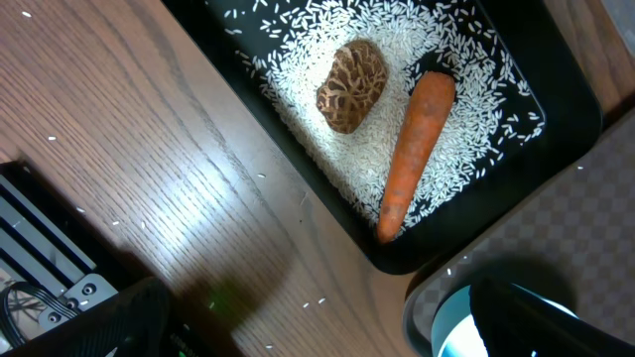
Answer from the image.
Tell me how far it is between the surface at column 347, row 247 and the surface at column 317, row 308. About 2.6 inches
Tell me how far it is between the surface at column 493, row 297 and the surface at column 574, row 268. About 10.7 inches
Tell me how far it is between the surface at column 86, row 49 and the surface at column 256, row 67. About 5.0 inches
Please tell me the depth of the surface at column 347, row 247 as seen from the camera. About 10.9 inches
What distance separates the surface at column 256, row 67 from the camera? About 9.5 inches
